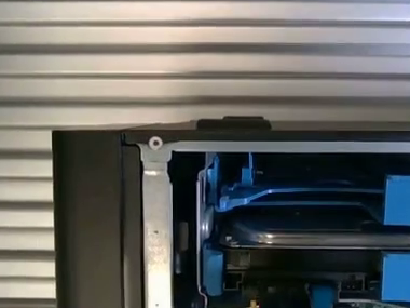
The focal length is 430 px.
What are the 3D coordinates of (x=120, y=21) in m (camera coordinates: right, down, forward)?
(-0.065, -0.104, 0.335)

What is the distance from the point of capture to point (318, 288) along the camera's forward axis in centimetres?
17.1

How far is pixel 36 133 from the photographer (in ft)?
1.151

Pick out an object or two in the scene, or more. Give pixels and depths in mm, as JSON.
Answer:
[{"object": "disk", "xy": [327, 233], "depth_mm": 181}]

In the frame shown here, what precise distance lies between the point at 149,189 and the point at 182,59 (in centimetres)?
19.1

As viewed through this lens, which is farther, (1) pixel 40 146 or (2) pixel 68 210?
(1) pixel 40 146

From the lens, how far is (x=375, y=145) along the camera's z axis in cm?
15.1

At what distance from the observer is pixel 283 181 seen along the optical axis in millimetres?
201

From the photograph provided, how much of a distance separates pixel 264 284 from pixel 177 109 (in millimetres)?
190

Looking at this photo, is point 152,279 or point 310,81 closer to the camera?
point 152,279

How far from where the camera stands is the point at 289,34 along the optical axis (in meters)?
0.321

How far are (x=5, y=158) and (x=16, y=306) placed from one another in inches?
4.78

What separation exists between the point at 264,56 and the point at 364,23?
0.266 ft

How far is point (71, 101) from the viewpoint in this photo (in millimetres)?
346

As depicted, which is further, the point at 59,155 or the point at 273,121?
the point at 273,121

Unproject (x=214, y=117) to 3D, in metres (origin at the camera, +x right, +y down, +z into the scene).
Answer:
(0.008, -0.029, 0.336)

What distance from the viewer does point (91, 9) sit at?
33.6 centimetres

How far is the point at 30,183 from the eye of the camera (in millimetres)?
355
